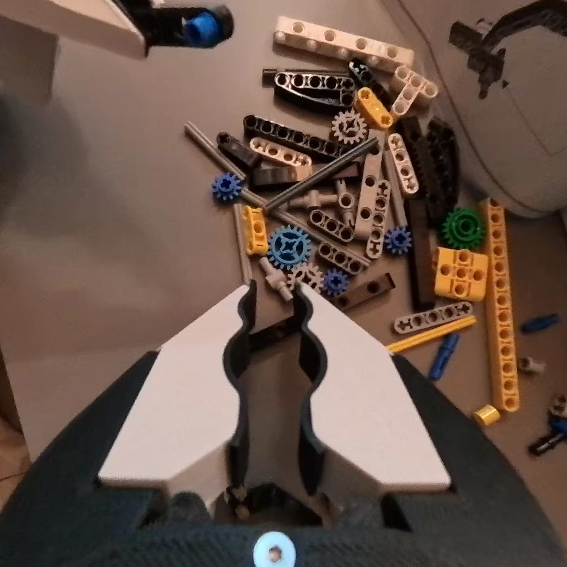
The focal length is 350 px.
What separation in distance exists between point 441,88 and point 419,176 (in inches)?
1.79

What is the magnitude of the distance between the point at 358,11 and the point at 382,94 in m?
0.049

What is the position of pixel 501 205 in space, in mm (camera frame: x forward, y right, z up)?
(173, 105, 36)

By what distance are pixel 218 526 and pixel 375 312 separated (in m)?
0.133

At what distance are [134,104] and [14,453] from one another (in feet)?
0.643

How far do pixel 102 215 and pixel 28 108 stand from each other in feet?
0.211

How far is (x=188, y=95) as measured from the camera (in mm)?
183

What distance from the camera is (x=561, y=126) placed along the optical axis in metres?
0.143

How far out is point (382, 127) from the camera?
0.582 feet

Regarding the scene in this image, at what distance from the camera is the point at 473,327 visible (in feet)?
0.559

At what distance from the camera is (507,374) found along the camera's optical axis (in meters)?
0.160

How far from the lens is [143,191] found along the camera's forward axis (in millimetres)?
173

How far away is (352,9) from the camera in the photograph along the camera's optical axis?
19.6cm

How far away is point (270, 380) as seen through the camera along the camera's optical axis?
16.0 centimetres

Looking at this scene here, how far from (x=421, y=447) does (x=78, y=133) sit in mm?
198

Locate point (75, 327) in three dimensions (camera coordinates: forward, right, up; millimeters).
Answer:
(159, -98, -22)

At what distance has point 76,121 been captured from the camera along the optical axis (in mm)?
176

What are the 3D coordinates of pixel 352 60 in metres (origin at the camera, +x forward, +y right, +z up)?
(0.185, 0.034, 0.109)
